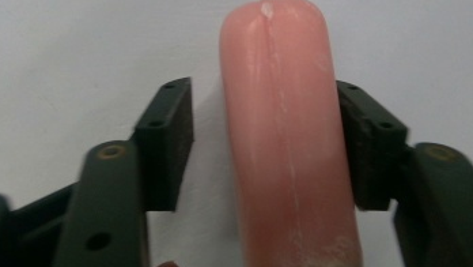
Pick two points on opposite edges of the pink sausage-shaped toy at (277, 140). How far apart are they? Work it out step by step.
Actual size: about 2.6 cm
Opposite edges: (231, 147), (341, 131)
Apparent size = sqrt((341 - 231)^2 + (147 - 131)^2) = 111 px
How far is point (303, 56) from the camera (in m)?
0.074
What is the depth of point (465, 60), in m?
0.133
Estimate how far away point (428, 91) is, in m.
0.130
